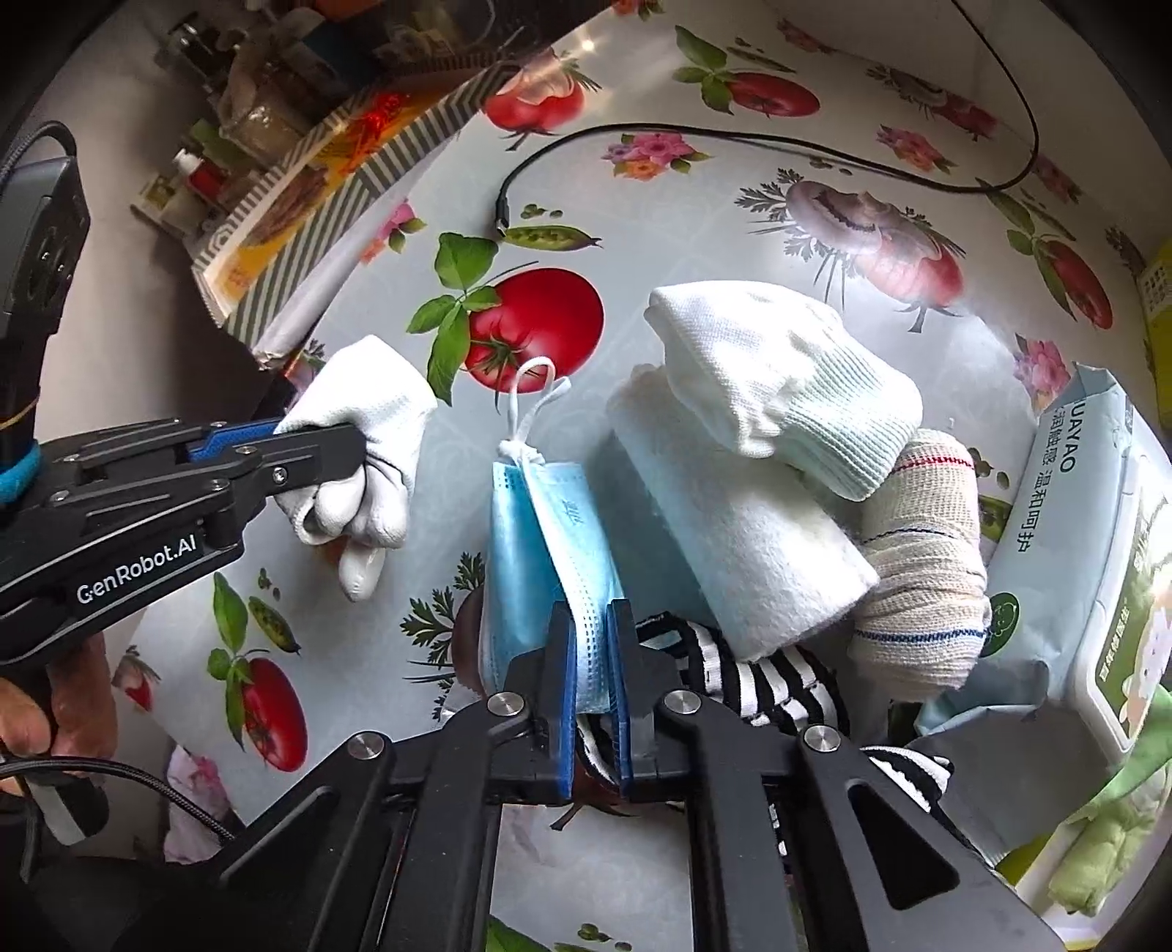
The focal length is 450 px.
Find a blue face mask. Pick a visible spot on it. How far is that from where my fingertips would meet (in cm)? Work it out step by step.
Where the fingertips would meet: at (589, 621), depth ≈ 12.9 cm
Blue face mask: at (547, 547), depth ≈ 12.2 cm
Ahead = object depth - fingertip depth = 12.2 - 12.9 = -0.7 cm
Right of the fingertips ≈ -1.1 cm
Down from the fingertips ≈ -2.3 cm
Distance = √(ahead² + right² + down²) = √((-0.7)² + (-1.1)² + (-2.3)²) = 2.6 cm
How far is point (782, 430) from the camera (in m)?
0.11
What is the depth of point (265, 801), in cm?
17.8
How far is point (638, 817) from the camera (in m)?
0.14
